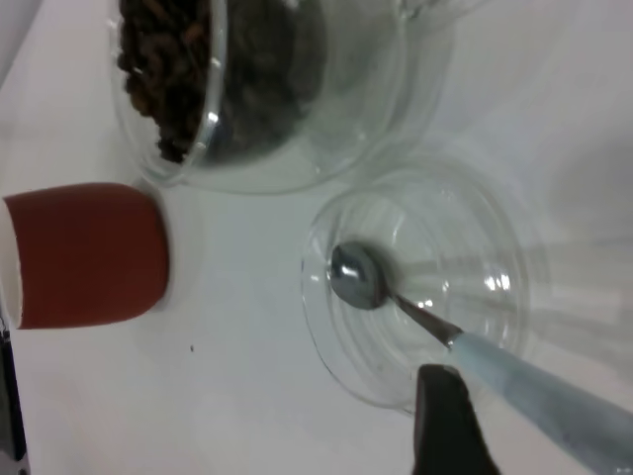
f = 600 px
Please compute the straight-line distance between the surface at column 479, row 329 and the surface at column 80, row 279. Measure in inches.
9.8 in
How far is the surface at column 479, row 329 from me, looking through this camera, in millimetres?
193 mm
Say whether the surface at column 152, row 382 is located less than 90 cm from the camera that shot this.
yes
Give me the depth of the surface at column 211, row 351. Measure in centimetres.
35.6 cm
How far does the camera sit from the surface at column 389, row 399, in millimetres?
232 mm
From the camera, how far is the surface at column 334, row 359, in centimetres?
25.7 cm
